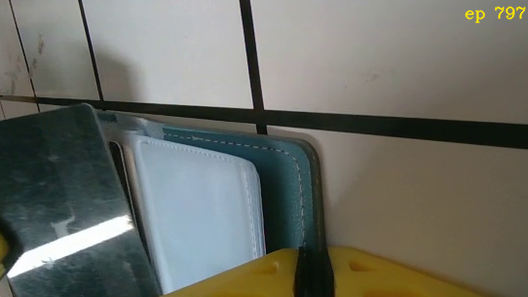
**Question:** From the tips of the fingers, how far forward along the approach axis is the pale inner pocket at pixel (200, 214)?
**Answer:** 2.4cm

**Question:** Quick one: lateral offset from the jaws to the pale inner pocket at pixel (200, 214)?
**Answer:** 3.4cm left

